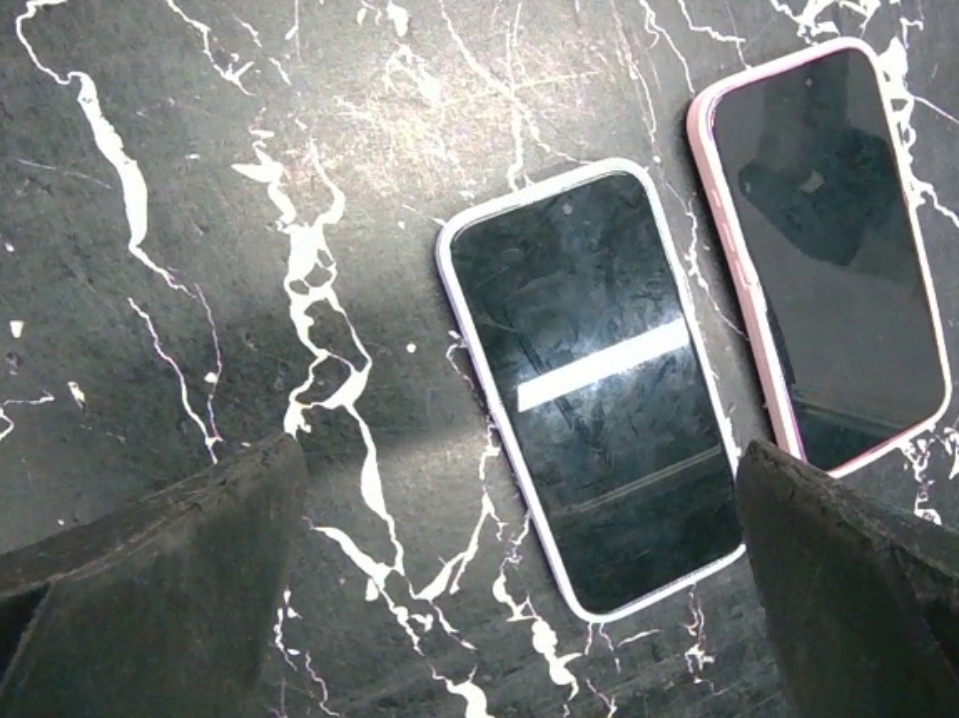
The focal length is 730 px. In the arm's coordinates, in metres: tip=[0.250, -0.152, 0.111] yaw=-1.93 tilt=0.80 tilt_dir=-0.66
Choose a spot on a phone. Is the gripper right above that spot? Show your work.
Phone: pixel (565, 288)
Spot straight below the gripper: (438, 386)
Gap right in the picture ≈ 0.039 m
Gap up in the picture ≈ 0.032 m
Picture right, in the arm's axes = (cos(yaw), sin(yaw)) = (cos(-1.93), sin(-1.93)) = (-0.352, -0.936)
Picture up, in the arm's axes = (-sin(yaw), cos(yaw)) = (0.936, -0.352)
Move = gap right × picture right + gap up × picture up = 0.039 × (-0.352, -0.936) + 0.032 × (0.936, -0.352) = (0.016, -0.048) m
Target = tip + move = (0.250, -0.152) + (0.016, -0.048) = (0.266, -0.200) m
Length of the move = √(0.016² + (-0.048)²) = 0.051 m
Lined up (within 0.02 m)? 0.051 ≥ 0.02, so no
